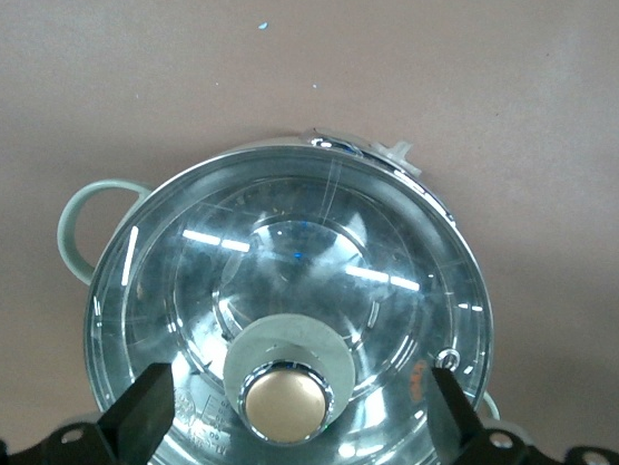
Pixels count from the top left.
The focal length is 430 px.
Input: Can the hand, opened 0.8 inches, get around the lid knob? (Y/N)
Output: N
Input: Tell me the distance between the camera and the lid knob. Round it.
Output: 8 inches
